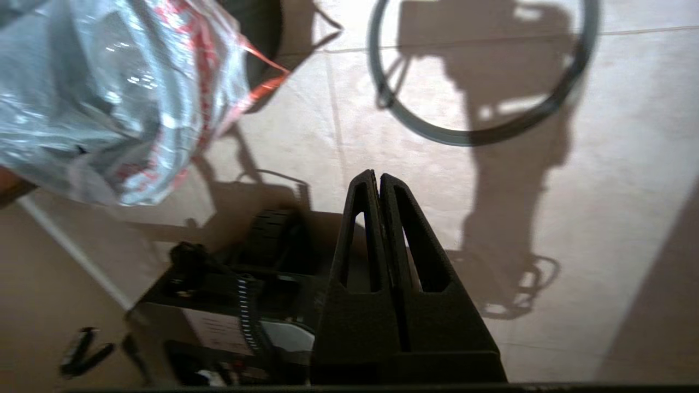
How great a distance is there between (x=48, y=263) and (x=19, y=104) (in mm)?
760

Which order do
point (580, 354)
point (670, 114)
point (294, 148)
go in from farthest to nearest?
point (580, 354), point (294, 148), point (670, 114)

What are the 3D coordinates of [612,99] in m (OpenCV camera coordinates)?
(0.322, -0.121, 0.424)

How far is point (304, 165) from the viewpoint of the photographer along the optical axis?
0.595 meters

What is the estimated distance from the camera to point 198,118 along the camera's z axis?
10.94 inches

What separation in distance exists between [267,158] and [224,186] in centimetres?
12.7

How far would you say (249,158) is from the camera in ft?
2.017

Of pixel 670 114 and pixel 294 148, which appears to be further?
pixel 294 148

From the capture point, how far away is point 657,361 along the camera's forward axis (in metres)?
0.671

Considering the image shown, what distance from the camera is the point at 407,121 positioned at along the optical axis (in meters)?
0.506

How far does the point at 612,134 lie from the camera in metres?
0.448

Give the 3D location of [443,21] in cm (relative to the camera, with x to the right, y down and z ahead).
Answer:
(11.2, -21.3, 41.9)

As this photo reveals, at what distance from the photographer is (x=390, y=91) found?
0.486m

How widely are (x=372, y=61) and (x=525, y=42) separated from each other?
0.187 meters

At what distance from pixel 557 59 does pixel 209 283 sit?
1.735 ft

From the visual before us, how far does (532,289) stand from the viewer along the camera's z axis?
63.9 centimetres

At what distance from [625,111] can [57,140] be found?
636mm

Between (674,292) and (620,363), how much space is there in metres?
0.224

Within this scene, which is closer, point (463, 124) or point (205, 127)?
point (205, 127)

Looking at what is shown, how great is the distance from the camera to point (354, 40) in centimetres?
45.8

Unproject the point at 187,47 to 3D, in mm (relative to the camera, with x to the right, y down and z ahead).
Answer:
(-114, -105, 244)

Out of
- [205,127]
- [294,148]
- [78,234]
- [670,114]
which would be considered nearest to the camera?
[205,127]

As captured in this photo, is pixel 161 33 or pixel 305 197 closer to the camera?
pixel 161 33
